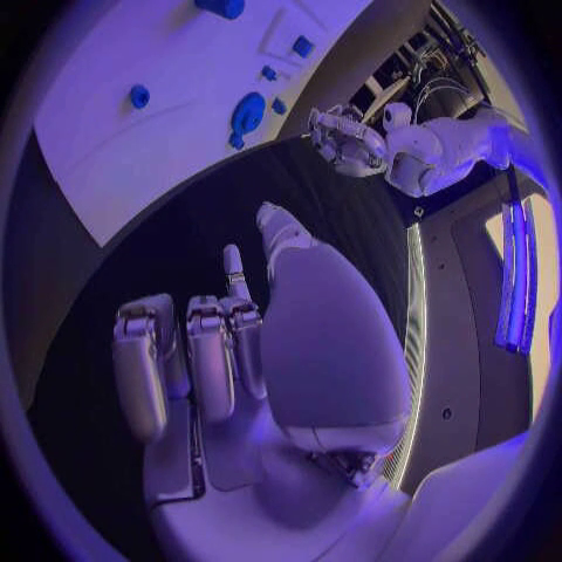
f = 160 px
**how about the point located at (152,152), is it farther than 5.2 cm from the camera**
Yes.

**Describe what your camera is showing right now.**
A fisheye view past a pale robotic hand with jointed fingers, with a white surface holding small blue parts at the upper left and another robotic hand and arm at the upper right.

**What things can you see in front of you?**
Robotic hands, blue parts, white surface, cables

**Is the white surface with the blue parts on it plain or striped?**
Plain

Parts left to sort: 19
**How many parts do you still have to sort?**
19 parts

